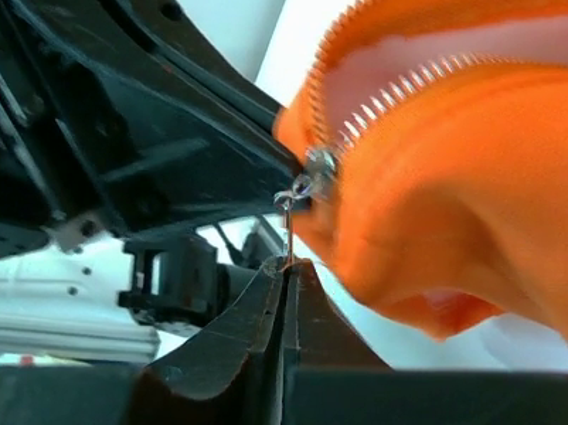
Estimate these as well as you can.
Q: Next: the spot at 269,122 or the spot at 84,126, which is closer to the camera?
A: The spot at 269,122.
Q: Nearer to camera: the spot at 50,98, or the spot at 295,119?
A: The spot at 295,119, it seems.
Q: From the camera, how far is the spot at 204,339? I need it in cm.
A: Approximately 9.2 cm.
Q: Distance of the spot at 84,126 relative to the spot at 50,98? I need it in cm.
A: Around 1.4 cm, point to point.
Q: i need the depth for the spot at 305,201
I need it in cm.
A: Depth: 15.0 cm.
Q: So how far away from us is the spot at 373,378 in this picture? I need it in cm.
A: 3.3 cm, roughly.
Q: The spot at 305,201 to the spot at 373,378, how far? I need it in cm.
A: About 11.7 cm apart.
